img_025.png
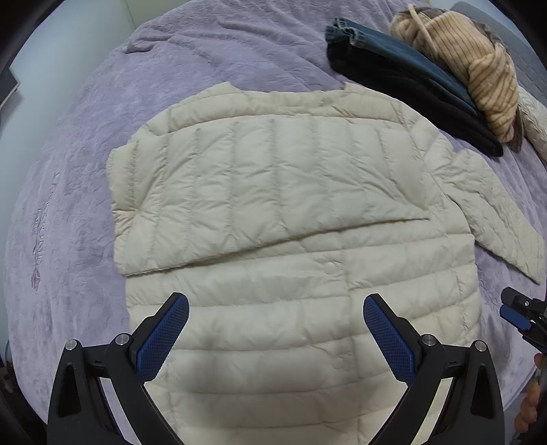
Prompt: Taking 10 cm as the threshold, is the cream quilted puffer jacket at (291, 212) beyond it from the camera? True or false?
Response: True.

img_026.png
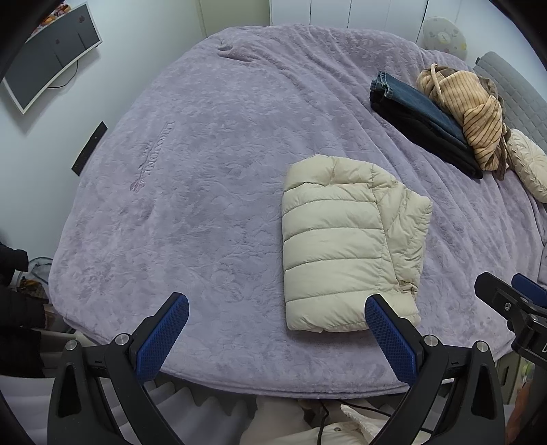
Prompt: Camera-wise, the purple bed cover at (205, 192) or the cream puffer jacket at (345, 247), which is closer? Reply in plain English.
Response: I'd say the cream puffer jacket.

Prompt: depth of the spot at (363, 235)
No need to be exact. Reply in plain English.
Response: Around 27 cm.

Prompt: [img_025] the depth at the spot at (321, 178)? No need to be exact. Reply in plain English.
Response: That's 18 cm.

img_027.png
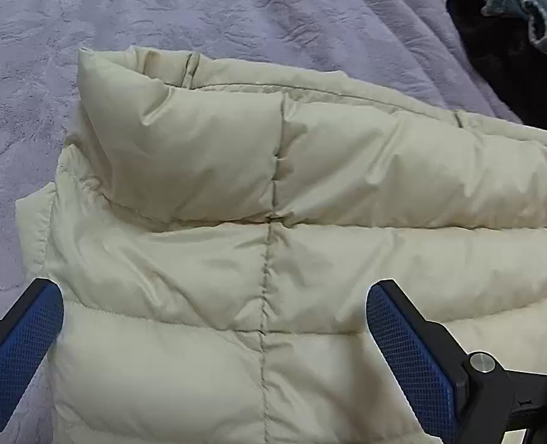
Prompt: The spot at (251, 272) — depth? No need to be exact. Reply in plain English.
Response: 13 cm or so.

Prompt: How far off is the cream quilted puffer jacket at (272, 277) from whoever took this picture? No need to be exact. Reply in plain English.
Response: 13 cm from the camera.

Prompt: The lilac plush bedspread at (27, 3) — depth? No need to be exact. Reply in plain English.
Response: The depth is 22 cm.

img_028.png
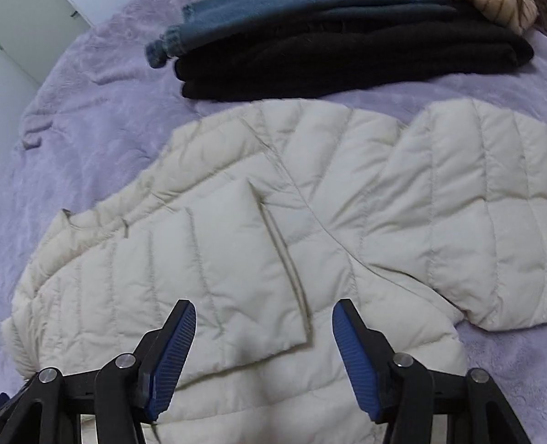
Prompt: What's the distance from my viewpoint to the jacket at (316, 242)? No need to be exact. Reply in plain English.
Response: It's 17 cm away.

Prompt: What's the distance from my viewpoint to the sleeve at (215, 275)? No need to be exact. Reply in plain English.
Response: 17 cm or so.

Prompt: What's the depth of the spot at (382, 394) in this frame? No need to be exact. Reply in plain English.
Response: The camera is 6 cm from the spot at (382, 394).

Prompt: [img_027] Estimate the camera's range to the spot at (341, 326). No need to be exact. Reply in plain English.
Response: 13 cm.

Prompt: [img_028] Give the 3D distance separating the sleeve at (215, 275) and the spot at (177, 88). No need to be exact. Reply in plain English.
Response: approx 32 cm

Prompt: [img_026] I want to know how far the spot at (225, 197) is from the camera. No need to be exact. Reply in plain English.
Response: Around 39 cm.

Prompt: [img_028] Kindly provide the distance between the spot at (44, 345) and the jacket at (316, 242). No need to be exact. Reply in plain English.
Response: roughly 29 cm

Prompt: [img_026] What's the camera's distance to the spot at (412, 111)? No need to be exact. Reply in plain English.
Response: I'd estimate 44 cm.

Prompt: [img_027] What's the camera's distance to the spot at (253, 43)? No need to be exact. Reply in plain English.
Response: Somewhere near 26 cm.

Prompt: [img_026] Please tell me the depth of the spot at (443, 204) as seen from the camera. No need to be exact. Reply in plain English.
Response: That's 39 cm.

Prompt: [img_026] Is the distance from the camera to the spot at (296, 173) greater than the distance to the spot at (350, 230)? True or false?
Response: True.

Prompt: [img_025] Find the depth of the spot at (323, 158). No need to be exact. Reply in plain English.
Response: The spot at (323, 158) sits about 19 cm away.

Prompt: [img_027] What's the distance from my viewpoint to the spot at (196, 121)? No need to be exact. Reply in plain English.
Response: I'd say 11 cm.

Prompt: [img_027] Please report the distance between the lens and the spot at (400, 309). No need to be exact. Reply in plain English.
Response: The camera is 10 cm from the spot at (400, 309).

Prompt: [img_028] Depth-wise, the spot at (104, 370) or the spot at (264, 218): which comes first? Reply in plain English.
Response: The nearer one is the spot at (104, 370).

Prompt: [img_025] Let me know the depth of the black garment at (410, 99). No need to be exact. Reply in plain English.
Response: Close to 26 cm.

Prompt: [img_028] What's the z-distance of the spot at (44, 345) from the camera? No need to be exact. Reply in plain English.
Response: It's about 20 cm away.

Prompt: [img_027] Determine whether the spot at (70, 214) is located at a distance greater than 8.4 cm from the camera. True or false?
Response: True.

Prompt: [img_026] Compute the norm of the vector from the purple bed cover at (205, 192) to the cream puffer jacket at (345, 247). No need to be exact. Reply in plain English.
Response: roughly 29 cm

